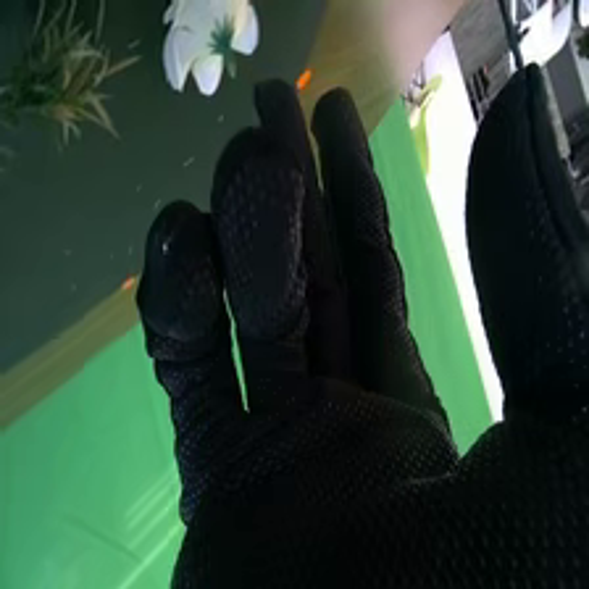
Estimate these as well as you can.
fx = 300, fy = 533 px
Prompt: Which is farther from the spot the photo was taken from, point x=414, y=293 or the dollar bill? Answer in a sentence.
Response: No dollar bill in view, so I can't say.

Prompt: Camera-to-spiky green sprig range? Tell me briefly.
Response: Estimated at 9.2 centimetres.

